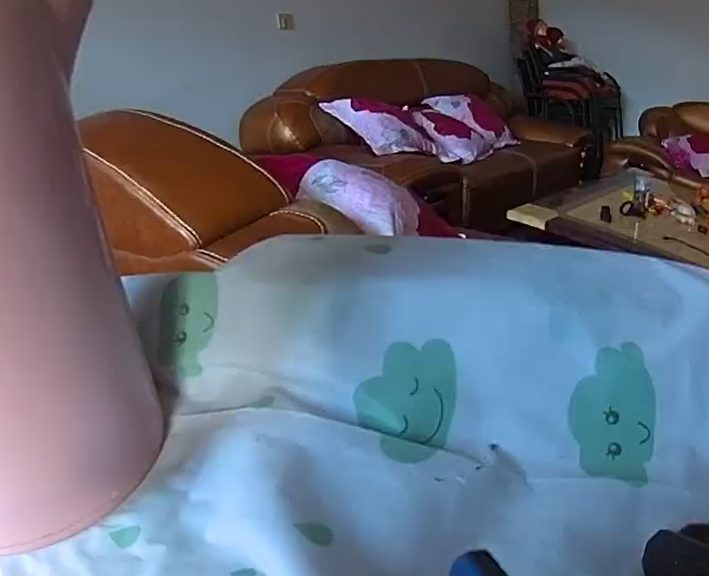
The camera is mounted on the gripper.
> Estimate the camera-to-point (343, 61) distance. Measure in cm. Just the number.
290.7
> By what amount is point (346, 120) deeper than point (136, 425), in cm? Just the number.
215.3
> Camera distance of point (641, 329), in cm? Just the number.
22.8
